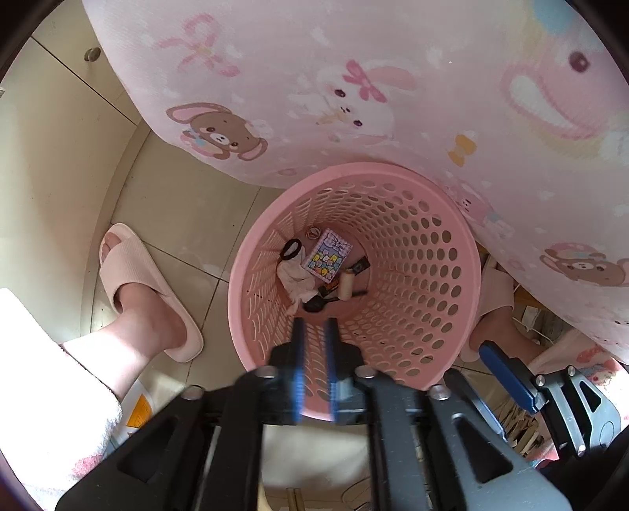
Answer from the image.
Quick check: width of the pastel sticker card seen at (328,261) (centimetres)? about 5.4 cm
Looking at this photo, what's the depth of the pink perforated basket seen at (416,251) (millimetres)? about 292 mm
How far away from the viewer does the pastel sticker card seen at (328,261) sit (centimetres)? about 38.3 cm
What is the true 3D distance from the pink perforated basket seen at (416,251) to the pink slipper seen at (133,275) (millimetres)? about 408 mm
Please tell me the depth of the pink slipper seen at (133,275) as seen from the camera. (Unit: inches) about 11.6 in
